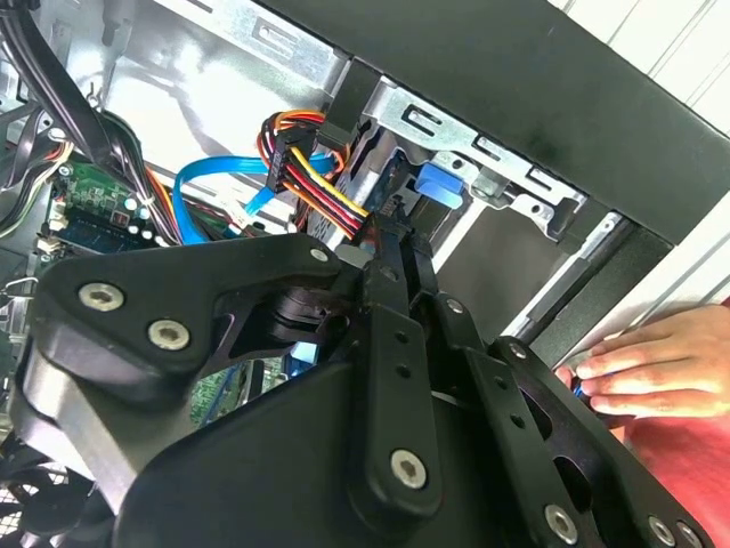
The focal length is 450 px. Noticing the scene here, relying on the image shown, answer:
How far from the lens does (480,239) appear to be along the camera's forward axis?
272 mm

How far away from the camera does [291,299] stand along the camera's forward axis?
0.110 metres

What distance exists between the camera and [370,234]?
0.149 m

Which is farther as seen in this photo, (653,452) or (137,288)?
(653,452)

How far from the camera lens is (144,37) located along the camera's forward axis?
0.871 ft

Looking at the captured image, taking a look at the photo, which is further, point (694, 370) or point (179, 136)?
point (694, 370)

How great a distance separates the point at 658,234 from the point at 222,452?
0.160m

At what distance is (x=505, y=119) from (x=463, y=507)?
0.105 metres

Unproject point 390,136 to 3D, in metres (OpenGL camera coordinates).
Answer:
(0.010, 0.050, -0.169)

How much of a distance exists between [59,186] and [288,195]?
0.476 ft

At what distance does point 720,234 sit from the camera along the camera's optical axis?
1.226ft

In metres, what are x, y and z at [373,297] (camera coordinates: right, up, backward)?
(0.002, -0.006, -0.108)

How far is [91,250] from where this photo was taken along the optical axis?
289mm

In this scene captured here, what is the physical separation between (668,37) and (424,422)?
0.330 meters

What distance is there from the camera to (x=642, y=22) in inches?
10.98

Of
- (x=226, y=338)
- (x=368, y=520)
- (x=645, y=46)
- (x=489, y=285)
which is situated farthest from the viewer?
(x=645, y=46)

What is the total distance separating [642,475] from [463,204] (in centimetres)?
10.5

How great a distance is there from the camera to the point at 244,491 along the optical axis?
0.060 meters

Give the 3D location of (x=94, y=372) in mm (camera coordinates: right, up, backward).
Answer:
(-41, -15, -68)

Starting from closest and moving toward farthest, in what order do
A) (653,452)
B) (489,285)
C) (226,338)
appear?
(226,338) < (489,285) < (653,452)

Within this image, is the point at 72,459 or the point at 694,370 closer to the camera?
the point at 72,459

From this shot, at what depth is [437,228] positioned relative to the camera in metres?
0.175
